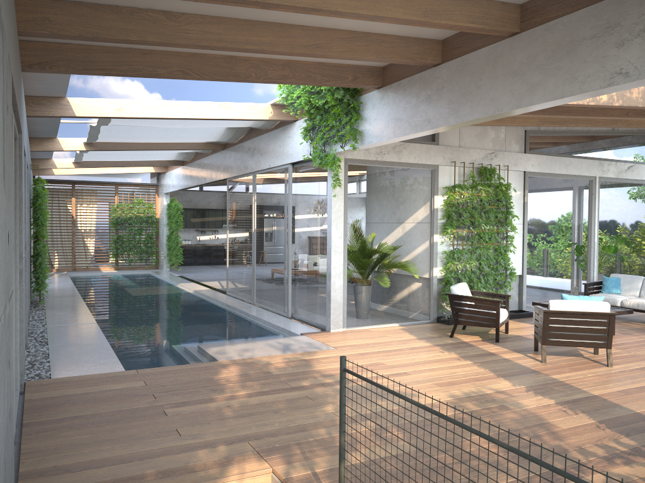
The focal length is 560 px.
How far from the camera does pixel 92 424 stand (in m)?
4.49

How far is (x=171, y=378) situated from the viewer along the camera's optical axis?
19.2ft

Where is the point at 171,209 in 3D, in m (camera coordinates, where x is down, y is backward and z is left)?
(-1.08, -18.94, 5.14)

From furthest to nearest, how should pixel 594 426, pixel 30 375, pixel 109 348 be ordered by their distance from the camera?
pixel 109 348, pixel 30 375, pixel 594 426

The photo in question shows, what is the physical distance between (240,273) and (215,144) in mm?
3201

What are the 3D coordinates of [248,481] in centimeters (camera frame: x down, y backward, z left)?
(156, -363, 48)

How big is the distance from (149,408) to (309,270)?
15.6 feet

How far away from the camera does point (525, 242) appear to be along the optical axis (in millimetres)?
10308

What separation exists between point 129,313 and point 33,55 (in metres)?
6.18

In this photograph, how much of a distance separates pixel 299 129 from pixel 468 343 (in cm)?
412

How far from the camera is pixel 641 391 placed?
18.2ft

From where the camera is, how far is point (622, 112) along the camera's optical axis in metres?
9.31

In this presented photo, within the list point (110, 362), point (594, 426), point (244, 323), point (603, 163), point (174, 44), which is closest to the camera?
point (594, 426)

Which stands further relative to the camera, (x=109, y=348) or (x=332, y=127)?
(x=332, y=127)

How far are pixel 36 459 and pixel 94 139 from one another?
8.45 meters

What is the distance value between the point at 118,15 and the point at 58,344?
473 cm

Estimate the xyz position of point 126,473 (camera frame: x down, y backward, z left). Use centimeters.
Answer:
(150, -360, 126)

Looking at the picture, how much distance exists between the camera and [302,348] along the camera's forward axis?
291 inches

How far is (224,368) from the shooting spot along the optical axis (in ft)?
20.5

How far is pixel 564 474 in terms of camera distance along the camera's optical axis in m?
1.73

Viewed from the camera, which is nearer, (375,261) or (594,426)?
(594,426)

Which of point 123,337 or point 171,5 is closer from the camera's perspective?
point 171,5

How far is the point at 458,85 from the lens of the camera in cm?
588
